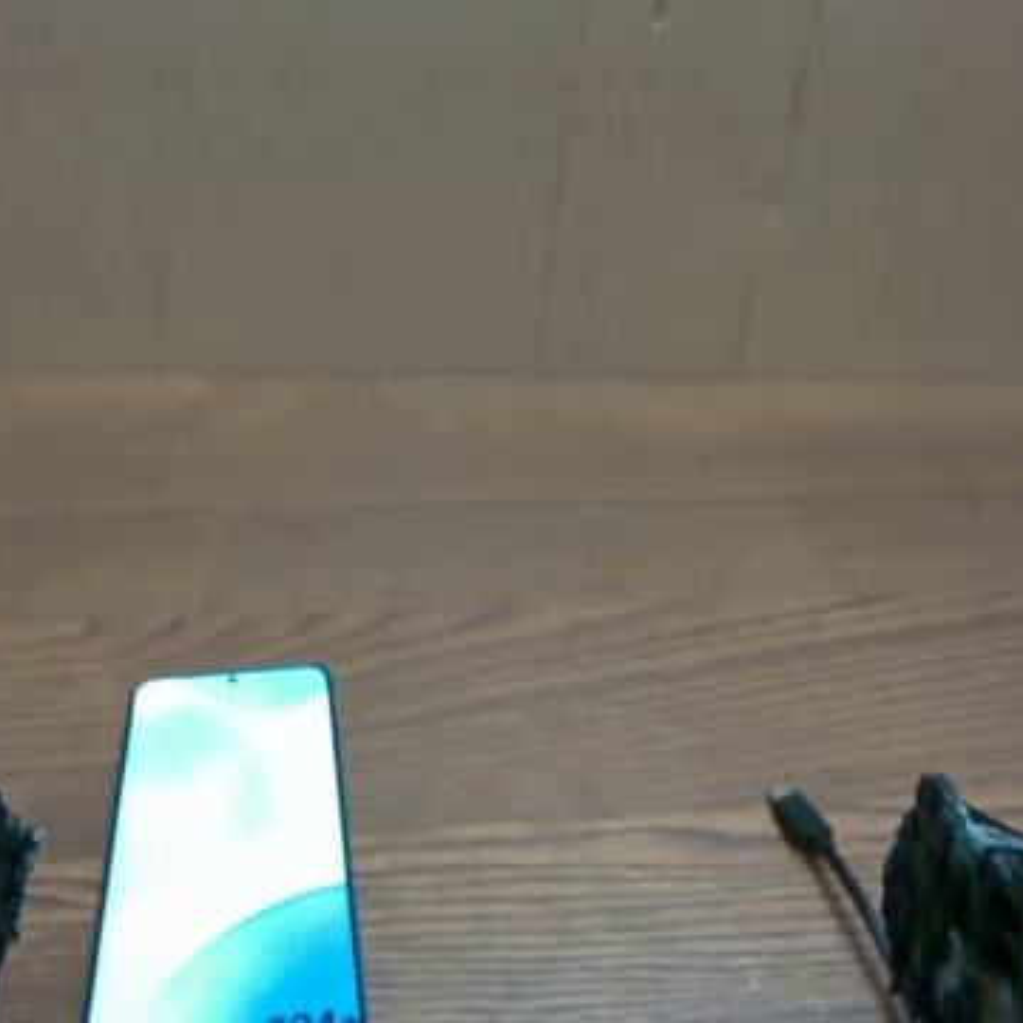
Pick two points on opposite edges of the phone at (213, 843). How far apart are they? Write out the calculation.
Actual size ≈ 7.4 cm
Opposite edges: (112, 843), (345, 843)
Apparent size = 345 − 112 = 233 px
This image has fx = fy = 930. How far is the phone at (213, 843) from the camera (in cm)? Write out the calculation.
Depth = focal length × actual size / apparent size = 930 × 7.4 / 233 = 29.5 cm
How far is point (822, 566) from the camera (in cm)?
46.6
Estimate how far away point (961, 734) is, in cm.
37.1
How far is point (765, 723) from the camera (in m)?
0.370
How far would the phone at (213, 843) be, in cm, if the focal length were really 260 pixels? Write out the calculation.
Depth = focal length × actual size / apparent size = 260 × 7.4 / 233 = 8.3 cm
